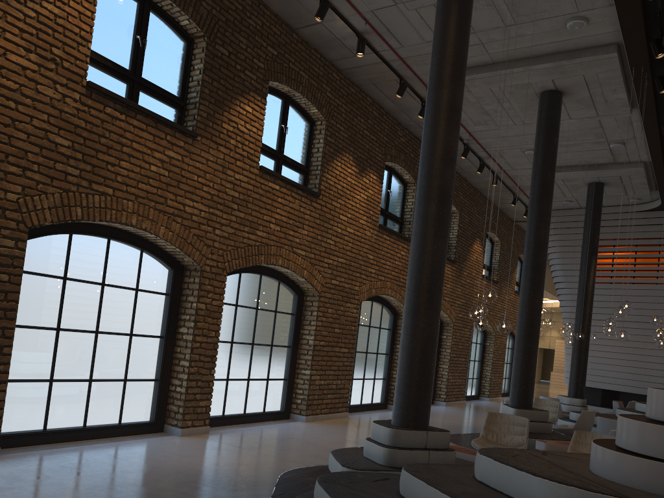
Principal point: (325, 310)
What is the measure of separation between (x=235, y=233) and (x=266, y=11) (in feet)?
10.7

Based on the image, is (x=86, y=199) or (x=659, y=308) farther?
(x=659, y=308)

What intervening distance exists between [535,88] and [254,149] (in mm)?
4908

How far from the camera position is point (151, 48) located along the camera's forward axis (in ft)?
22.9

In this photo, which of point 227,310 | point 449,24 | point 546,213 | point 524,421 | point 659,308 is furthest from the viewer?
point 659,308

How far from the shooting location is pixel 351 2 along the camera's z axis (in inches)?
312

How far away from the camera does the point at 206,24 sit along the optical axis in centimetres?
731

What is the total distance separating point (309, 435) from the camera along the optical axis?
28.2 feet

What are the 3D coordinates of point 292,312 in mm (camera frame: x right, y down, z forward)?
(-577, 24, 9928)

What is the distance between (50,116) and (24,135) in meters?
0.37

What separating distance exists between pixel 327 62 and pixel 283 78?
4.36ft

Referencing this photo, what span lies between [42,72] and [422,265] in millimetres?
4172

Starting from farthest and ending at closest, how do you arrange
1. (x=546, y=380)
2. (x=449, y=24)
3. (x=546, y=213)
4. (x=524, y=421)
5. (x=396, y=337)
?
(x=546, y=380) > (x=396, y=337) > (x=546, y=213) > (x=524, y=421) > (x=449, y=24)

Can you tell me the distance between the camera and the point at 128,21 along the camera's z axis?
21.9ft

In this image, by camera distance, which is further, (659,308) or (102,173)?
(659,308)

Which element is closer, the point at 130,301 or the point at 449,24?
the point at 449,24

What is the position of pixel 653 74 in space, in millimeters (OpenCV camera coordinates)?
(5054, -3637, 8811)

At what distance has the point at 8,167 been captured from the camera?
212 inches

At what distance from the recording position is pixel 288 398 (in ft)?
32.6

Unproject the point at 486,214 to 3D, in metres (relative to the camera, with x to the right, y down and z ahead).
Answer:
(4.80, -2.88, 17.07)

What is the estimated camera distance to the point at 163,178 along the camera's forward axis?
22.7 ft

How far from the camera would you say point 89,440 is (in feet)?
21.9

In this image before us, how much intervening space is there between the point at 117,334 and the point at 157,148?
7.51 feet
